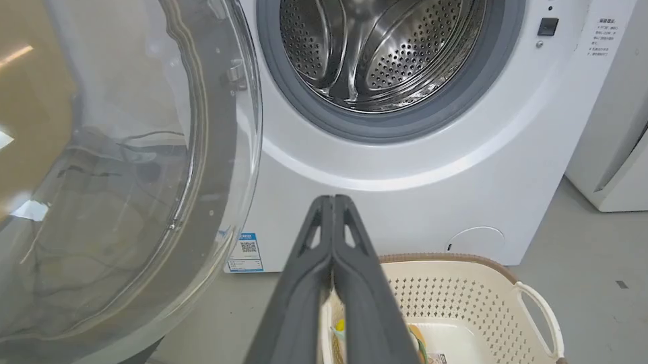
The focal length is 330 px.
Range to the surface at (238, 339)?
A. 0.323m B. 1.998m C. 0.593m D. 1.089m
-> C. 0.593m
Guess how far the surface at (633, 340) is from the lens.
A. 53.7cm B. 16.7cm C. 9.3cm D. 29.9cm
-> A. 53.7cm
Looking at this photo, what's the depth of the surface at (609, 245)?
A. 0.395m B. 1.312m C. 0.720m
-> C. 0.720m
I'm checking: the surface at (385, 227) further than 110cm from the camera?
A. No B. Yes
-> A. No
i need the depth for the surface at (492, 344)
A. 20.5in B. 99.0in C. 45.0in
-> A. 20.5in
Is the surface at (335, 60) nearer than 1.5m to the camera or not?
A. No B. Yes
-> B. Yes
